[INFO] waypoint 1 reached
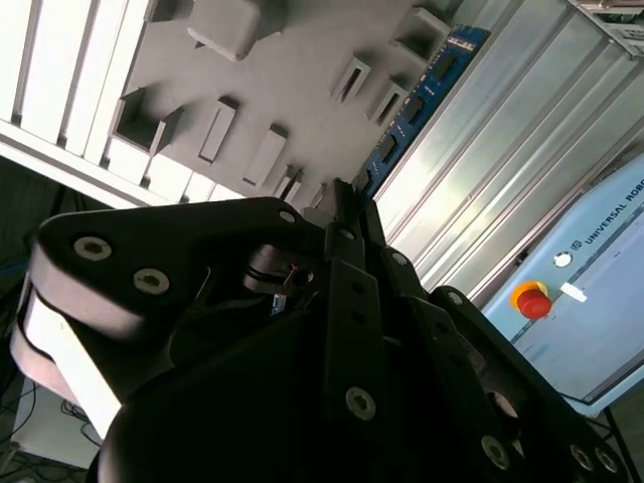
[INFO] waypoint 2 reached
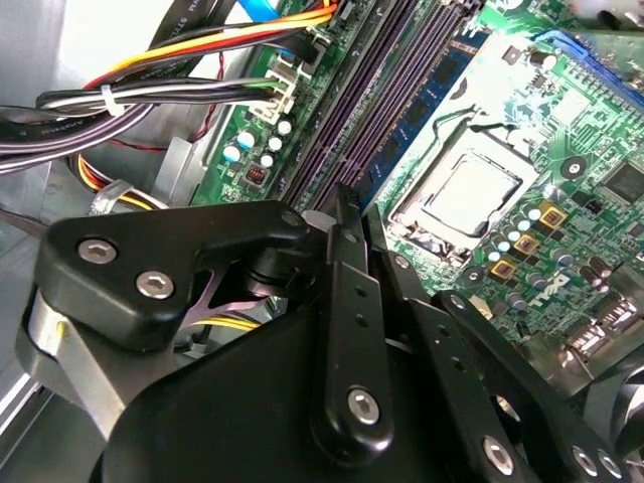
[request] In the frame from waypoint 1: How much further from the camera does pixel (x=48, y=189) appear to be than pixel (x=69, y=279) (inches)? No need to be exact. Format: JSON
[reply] {"result_in": 46}
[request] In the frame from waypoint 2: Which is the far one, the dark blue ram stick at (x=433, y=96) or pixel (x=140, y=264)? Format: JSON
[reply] {"result": "dark blue ram stick at (x=433, y=96)"}
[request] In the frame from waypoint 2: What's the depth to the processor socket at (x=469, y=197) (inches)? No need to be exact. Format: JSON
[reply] {"result_in": 8}
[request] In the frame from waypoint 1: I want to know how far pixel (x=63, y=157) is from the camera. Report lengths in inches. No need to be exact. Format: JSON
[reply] {"result_in": 14}
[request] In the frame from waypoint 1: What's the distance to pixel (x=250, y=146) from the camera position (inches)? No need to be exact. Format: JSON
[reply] {"result_in": 14}
